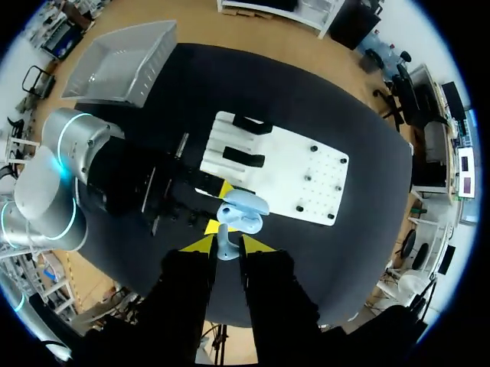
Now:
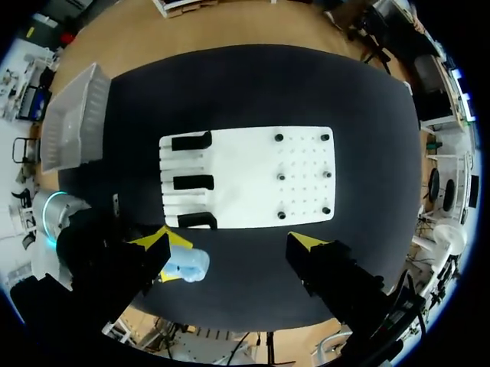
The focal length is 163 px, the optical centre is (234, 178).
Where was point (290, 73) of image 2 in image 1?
[332, 105]
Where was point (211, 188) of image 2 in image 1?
[260, 166]
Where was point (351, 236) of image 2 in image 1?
[340, 246]
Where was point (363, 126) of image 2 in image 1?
[369, 163]
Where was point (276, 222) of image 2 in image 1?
[292, 213]
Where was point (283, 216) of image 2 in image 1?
[301, 210]
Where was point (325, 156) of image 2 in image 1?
[340, 174]
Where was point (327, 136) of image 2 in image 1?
[345, 160]
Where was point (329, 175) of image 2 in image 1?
[339, 189]
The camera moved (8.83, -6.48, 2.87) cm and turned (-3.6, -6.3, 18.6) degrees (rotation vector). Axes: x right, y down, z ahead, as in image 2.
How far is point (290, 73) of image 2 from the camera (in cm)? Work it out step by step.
Match in image 1: (332, 105)
Lens distortion: too large to triangulate
Estimated depth ~ 23.5 cm
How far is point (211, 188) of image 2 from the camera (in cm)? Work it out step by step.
Match in image 1: (260, 166)
Lens distortion: small
Corrected for the turn = (260, 166) rotated by (3.6, 6.3, -18.6) degrees = (272, 145)
Shift in x = 272 - 211 = 61 px
Pixels from centre = 272 - 234 = 38 px
Depth = (focal length * move right - pixels from centre * move ahead) / shift = (163 * 8.83 - 38 * 2.87) / 61 = (1439.29 - 109.06) / 61 = 1330.23 / 61 = 21.8 cm
